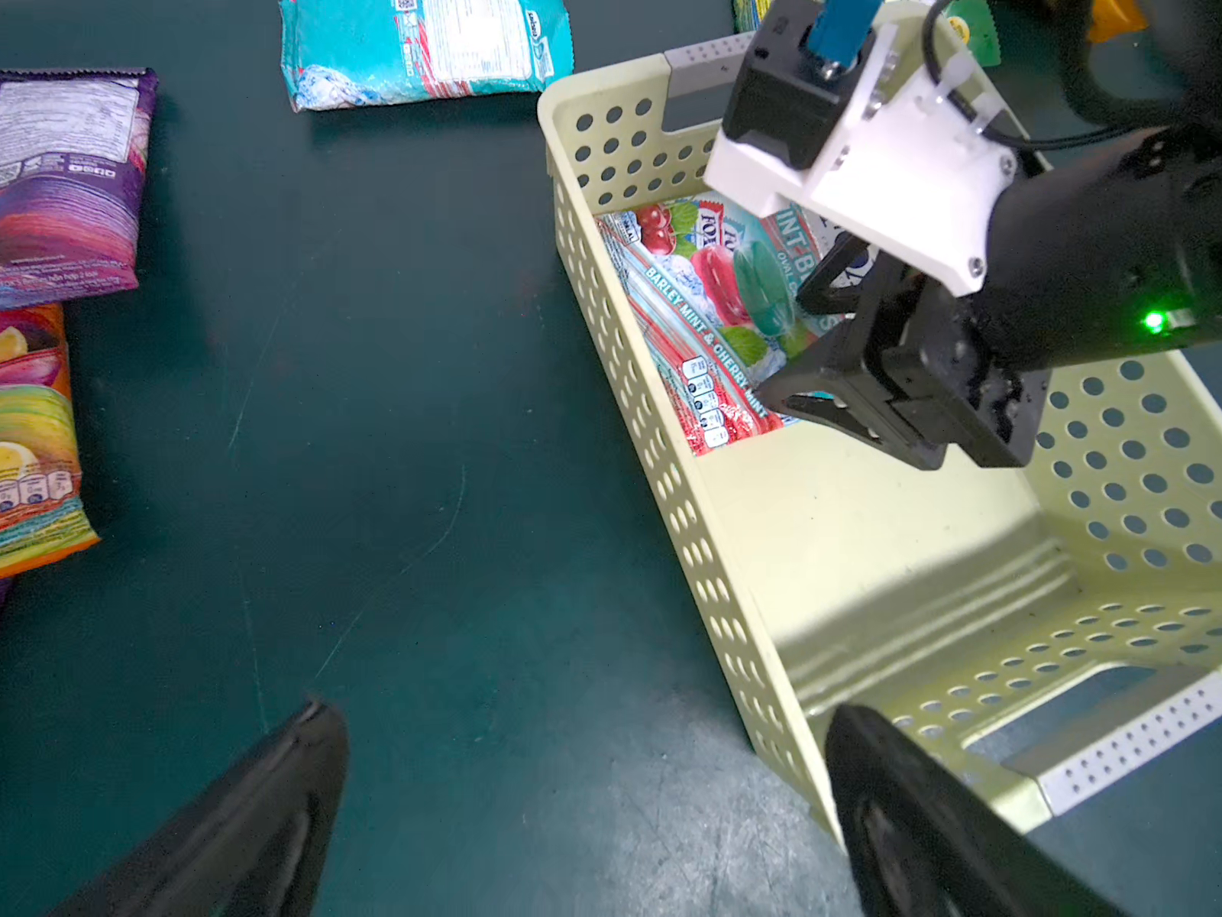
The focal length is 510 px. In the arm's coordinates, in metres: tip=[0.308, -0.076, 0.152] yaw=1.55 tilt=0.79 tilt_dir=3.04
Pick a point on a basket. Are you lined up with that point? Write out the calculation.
Basket: at (933, 597)
Spot straight below the gripper: (560, 671)
Gap right in the picture ≈ 0.180 m
Gap up in the picture ≈ 0.030 m
Picture right, in the arm's axes = (cos(yaw), sin(yaw)) = (cos(1.55), sin(1.55)) = (0.021, 1.000)
Picture up, in the arm's axes = (-sin(yaw), cos(yaw)) = (-1.000, 0.021)
Move = gap right × picture right + gap up × picture up = 0.180 × (0.021, 1.000) + 0.030 × (-1.000, 0.021) = (-0.026, 0.181) m
New position = tip + move = (0.308, -0.076) + (-0.026, 0.181) = (0.282, 0.105) m
Length of the move = √((-0.026)² + 0.181²) = 0.183 m
Lined up (within 0.02 m)? 0.183 ≥ 0.02, so no
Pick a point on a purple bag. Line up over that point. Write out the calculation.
Purple bag: at (1, 160)
Spot straight below the gripper: (560, 671)
Gap right in the picture ≈ -0.279 m
Gap up in the picture ≈ 0.220 m
Picture right, in the arm's axes = (cos(yaw), sin(yaw)) = (cos(1.55), sin(1.55)) = (0.021, 1.000)
Picture up, in the arm's axes = (-sin(yaw), cos(yaw)) = (-1.000, 0.021)
Move = gap right × picture right + gap up × picture up = -0.279 × (0.021, 1.000) + 0.220 × (-1.000, 0.021) = (-0.226, -0.274) m
New position = tip + move = (0.308, -0.076) + (-0.226, -0.274) = (0.082, -0.350) m
Length of the move = √((-0.226)² + (-0.274)²) = 0.355 m
Already lined up (within 0.02 m)? 0.355 ≥ 0.02, so no
